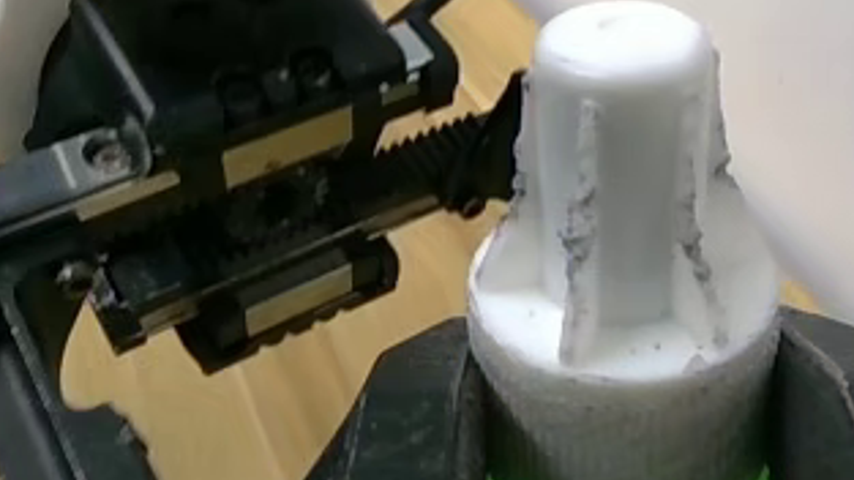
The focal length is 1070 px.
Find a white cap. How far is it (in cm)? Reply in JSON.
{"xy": [623, 290], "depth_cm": 7.9}
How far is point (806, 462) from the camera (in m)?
0.084
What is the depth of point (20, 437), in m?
0.121
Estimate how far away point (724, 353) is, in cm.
8.0
